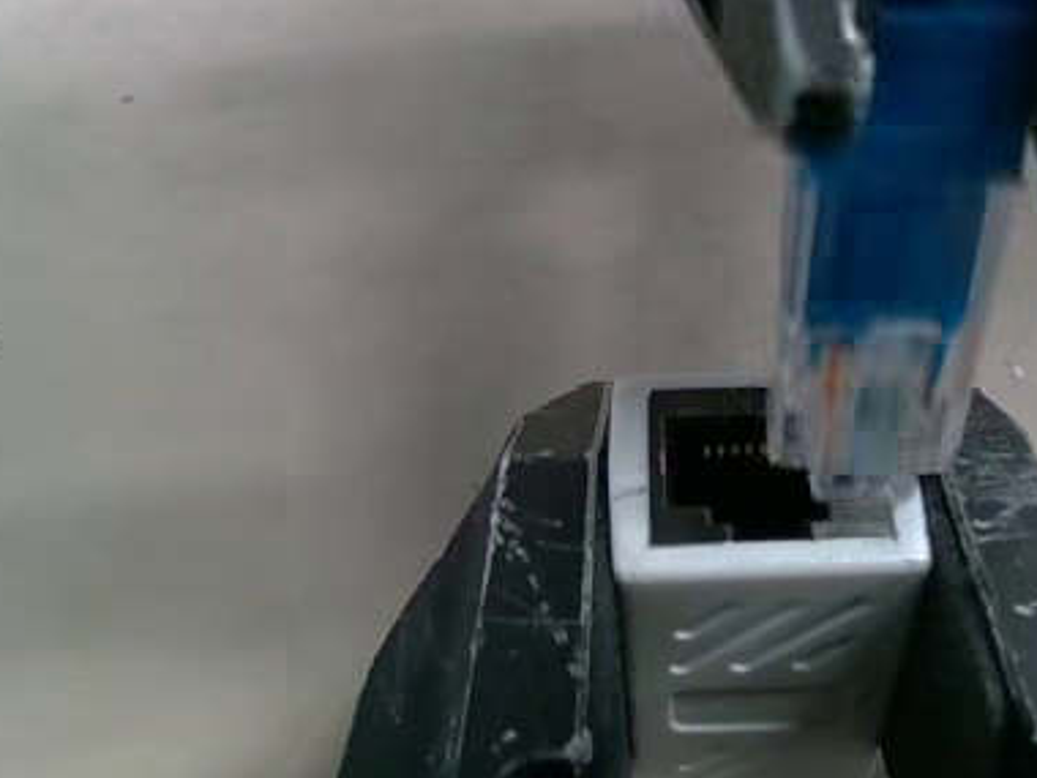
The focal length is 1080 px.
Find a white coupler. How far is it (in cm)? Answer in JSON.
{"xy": [757, 618], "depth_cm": 7.0}
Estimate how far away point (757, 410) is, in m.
0.077
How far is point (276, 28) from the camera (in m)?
0.163
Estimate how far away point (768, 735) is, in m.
0.078
